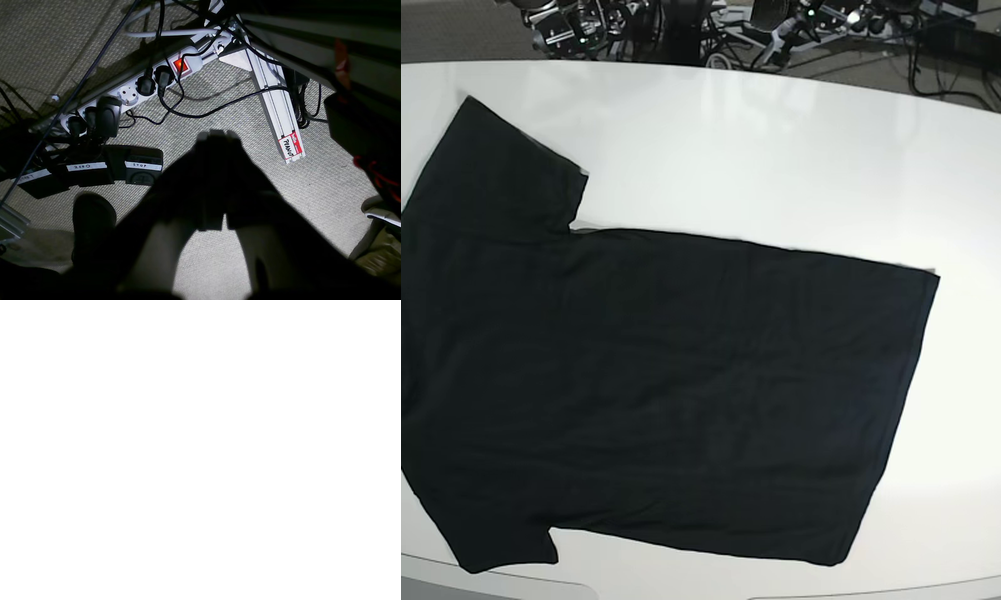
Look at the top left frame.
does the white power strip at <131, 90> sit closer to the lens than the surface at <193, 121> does yes
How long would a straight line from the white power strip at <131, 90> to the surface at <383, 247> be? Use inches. ~37.8 inches
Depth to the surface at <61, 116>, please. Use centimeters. Its depth is about 50.5 centimeters.
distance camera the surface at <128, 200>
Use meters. Roughly 0.689 meters.
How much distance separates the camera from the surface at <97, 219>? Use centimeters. The camera is 64.3 centimeters from the surface at <97, 219>.
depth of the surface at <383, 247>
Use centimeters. Roughly 75.7 centimeters.
